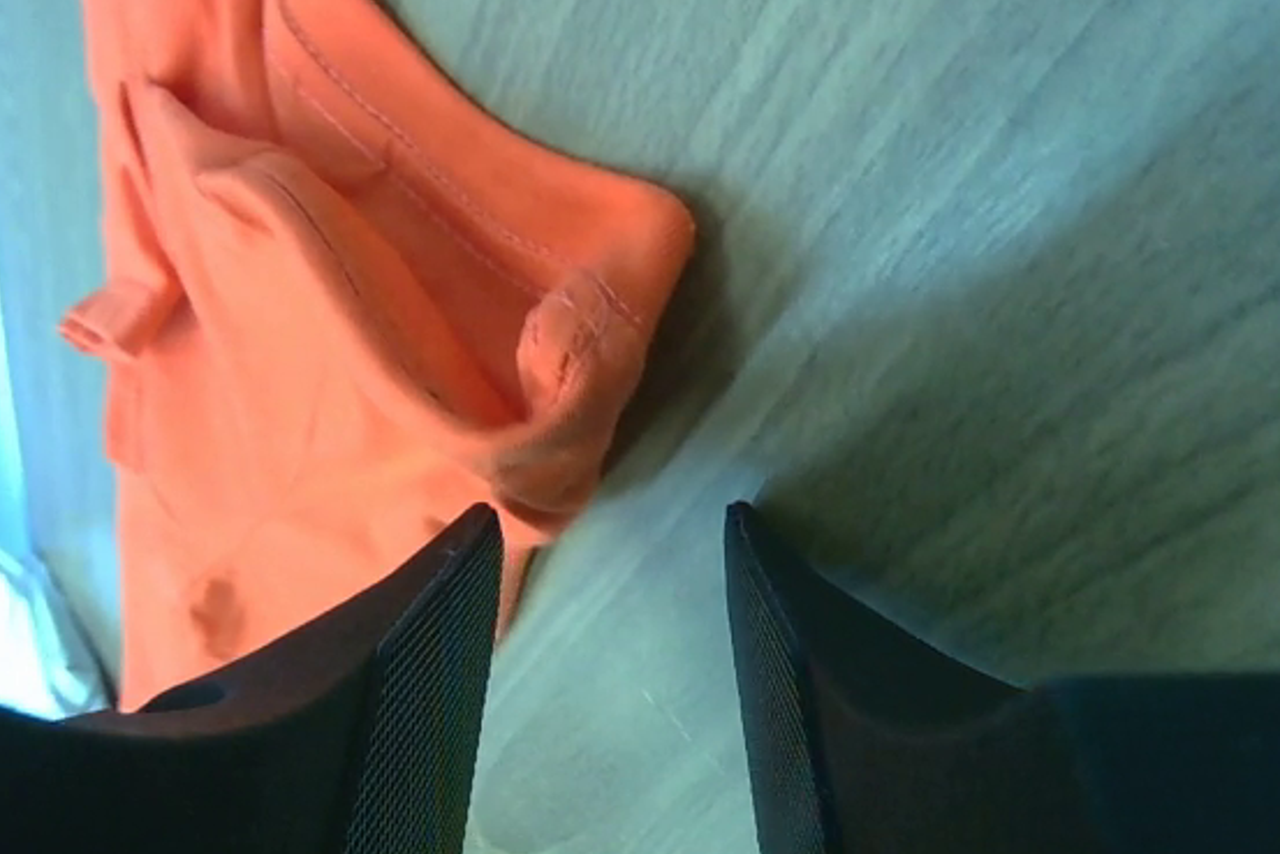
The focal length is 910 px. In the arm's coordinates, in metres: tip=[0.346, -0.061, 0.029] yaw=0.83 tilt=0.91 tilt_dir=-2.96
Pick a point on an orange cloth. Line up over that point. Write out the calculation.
Orange cloth: at (373, 315)
Going straight down, the gripper lands at: (676, 490)
Offset right in the picture ~ -0.042 m
Offset up in the picture ~ 0.029 m
Picture right, in the arm's axes = (cos(yaw), sin(yaw)) = (cos(0.83), sin(0.83)) = (0.675, 0.738)
Picture up, in the arm's axes = (-sin(yaw), cos(yaw)) = (-0.738, 0.675)
Move = offset right * picture right + offset up * picture up = -0.042 * (0.675, 0.738) + 0.029 * (-0.738, 0.675) = (-0.050, -0.011) m
New position = tip + move = (0.346, -0.061) + (-0.050, -0.011) = (0.296, -0.072) m
Distance to move = sqrt((-0.050)**2 + (-0.011)**2) = 0.051 m
Lined up to begin with (within 0.02 m)? 0.051 >= 0.02, so no
